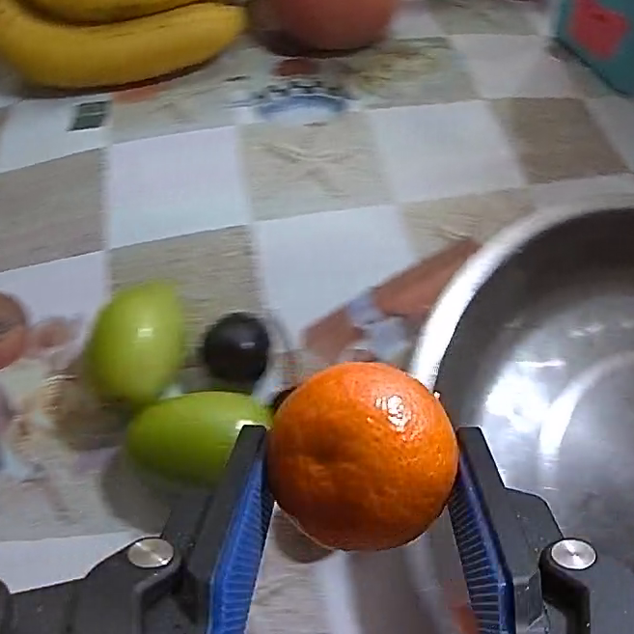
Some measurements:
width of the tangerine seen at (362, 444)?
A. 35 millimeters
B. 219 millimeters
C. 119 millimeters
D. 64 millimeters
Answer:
A
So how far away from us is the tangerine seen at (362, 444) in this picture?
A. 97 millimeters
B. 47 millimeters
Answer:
A
